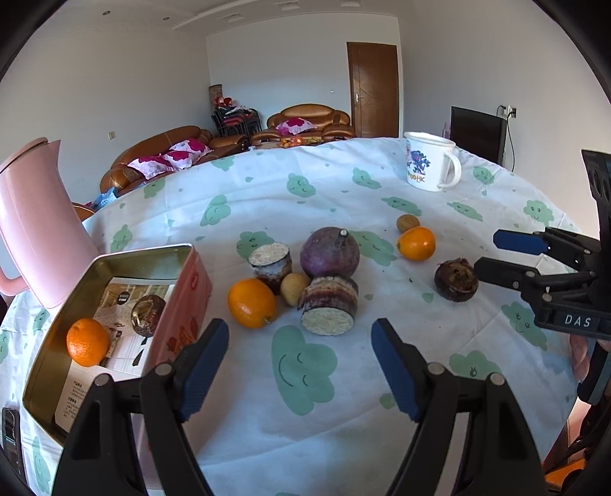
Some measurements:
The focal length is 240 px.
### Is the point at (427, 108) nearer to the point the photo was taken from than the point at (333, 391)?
no

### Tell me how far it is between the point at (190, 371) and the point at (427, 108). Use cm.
373.1 cm

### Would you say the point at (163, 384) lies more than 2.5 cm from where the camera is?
yes

